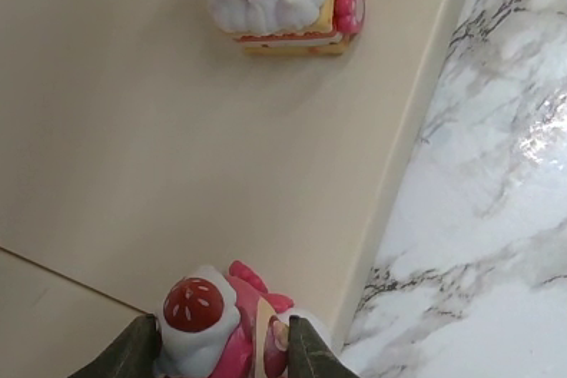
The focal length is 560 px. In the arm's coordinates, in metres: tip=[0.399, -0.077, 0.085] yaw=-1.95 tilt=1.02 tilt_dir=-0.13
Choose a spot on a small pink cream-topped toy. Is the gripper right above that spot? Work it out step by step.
Small pink cream-topped toy: at (224, 325)
Spot straight below the gripper: (224, 330)
Gap right in the picture ≈ 0.009 m
Gap up in the picture ≈ 0.001 m
Picture right, in the arm's axes = (cos(yaw), sin(yaw)) = (cos(-1.95), sin(-1.95)) = (-0.370, -0.929)
Picture up, in the arm's axes = (-sin(yaw), cos(yaw)) = (0.929, -0.370)
Move = gap right · picture right + gap up · picture up = 0.009 · (-0.370, -0.929) + 0.001 · (0.929, -0.370) = (-0.002, -0.009) m
Target = tip + move = (0.399, -0.077) + (-0.002, -0.009) = (0.397, -0.086) m
Length of the move = √((-0.002)² + (-0.009)²) = 0.009 m
Lined up (within 0.02 m)? 0.009 < 0.02, so yes
